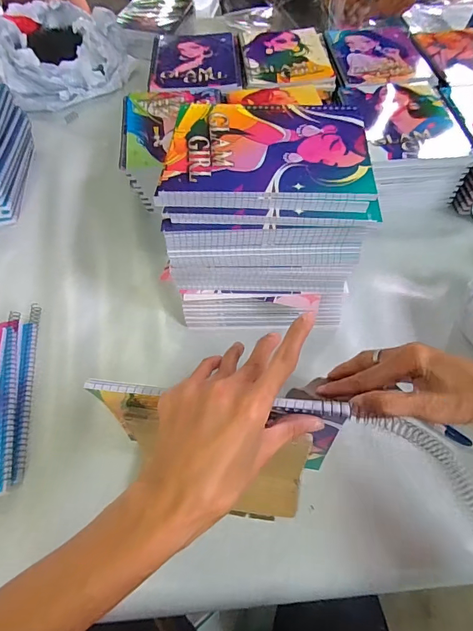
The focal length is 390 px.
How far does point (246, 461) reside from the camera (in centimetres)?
24.5

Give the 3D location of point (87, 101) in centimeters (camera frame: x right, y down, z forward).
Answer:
(-31.1, -44.8, 82.7)

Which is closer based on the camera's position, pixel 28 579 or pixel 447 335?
pixel 28 579

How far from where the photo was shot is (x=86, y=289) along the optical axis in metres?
0.547

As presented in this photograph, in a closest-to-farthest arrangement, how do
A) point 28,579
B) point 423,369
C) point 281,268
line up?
point 28,579 < point 423,369 < point 281,268

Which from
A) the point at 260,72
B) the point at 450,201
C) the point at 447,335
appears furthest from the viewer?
the point at 260,72

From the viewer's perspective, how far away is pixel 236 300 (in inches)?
19.01

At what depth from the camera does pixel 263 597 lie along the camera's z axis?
0.356m

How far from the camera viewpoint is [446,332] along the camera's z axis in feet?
1.635

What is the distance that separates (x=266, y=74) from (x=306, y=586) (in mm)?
738

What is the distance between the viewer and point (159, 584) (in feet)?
1.135

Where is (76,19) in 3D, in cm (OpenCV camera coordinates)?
(-33.8, -62.6, 83.6)

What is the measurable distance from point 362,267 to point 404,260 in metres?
0.064

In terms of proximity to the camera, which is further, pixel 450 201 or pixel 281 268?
pixel 450 201

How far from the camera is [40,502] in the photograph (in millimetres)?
403

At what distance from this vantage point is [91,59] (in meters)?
0.822

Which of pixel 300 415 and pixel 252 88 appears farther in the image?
pixel 252 88

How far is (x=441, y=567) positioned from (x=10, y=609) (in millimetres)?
353

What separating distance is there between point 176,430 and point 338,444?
8.56 inches

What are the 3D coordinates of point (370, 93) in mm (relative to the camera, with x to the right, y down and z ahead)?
(219, -364, 646)

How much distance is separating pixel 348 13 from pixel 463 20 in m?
0.426

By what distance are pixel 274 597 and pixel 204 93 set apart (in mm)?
696

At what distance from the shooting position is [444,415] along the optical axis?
281 mm
